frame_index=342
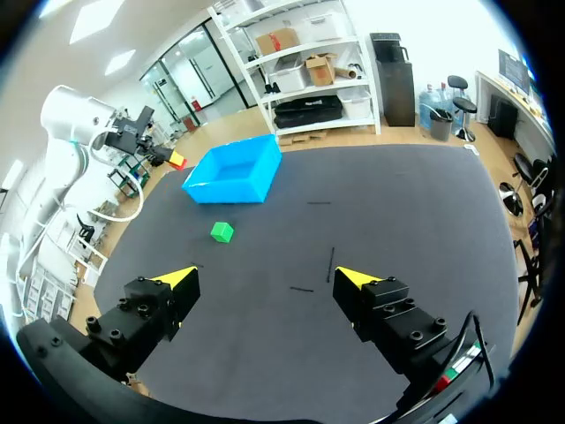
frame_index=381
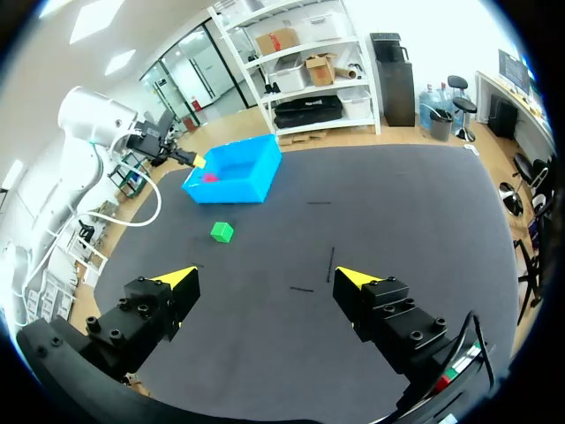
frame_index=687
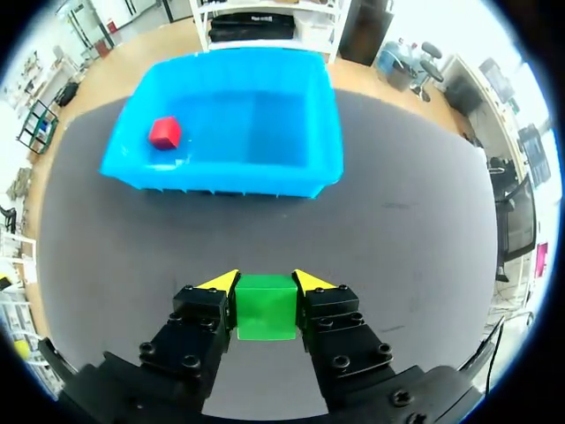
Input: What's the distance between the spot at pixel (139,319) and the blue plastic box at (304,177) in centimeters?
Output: about 25.9 cm
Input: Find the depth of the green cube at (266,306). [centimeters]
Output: about 8.8 cm
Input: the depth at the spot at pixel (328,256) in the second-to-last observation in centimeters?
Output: about 27.1 cm
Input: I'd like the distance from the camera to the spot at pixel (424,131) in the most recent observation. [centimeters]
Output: about 23.2 cm
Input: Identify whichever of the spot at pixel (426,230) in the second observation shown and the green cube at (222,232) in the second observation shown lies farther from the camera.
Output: the green cube at (222,232) in the second observation shown
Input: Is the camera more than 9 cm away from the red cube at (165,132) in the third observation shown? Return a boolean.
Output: true
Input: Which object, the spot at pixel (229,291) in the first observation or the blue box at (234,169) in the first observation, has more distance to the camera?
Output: the blue box at (234,169) in the first observation
